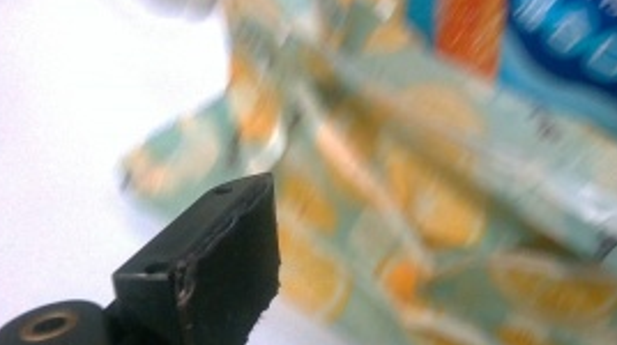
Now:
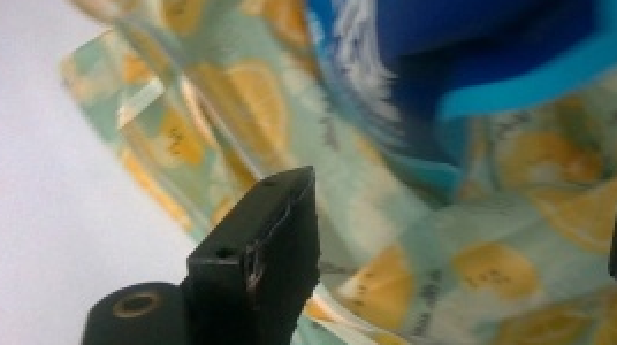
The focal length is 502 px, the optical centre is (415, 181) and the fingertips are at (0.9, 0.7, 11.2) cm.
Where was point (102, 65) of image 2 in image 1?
[189, 143]
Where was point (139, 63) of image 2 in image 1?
[256, 117]
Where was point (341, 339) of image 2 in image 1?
out of view
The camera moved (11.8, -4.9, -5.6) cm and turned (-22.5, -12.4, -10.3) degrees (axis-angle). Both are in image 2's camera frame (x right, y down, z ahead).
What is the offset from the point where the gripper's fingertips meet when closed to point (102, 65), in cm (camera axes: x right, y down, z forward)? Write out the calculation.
In image 1: (189, 143)
Lens distortion: small
Corrected for the turn = (189, 143) rotated by (22.5, 12.4, 10.3) degrees = (320, -96)
Parallax in x = 320 - 102 = 218 px
Pixels from centre = 320 - 415 = -95 px
Depth = (focal length * move right - pixels from centre * move ahead) / parallax = (502 * 11.8 - (-95) * (-5.6)) / 218 = (5923.6 - 532) / 218 = 5391.6 / 218 = 24.7 cm
Right of the camera ≈ -15.6 cm
Down from the camera ≈ -5.8 cm
From the fingertips = (right, down, depth) - fingertips = (-15.6, -5.8, 24.7) - (0.9, 0.7, 11.2) = (-16.5, -6.5, 13.5) cm
Between the fingers? no
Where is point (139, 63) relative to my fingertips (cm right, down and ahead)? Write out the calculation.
In image 1: (256, 117)
Lens distortion: small
Corrected for the turn = (256, 117) rotated by (22.5, 12.4, 10.3) degrees = (390, -120)
Parallax in x = 390 - 139 = 251 px
Pixels from centre = 390 - 415 = -25 px
Depth = (focal length * move right - pixels from centre * move ahead) / parallax = (502 * 11.8 - (-25) * (-5.6)) / 251 = (5923.6 - 140) / 251 = 5783.6 / 251 = 23.0 cm
Right of the camera ≈ -12.8 cm
Down from the camera ≈ -5.5 cm
From the fingertips = (right, down, depth) - fingertips = (-12.8, -5.5, 23.0) - (0.9, 0.7, 11.2) = (-13.7, -6.2, 11.8) cm
Between the fingers? no
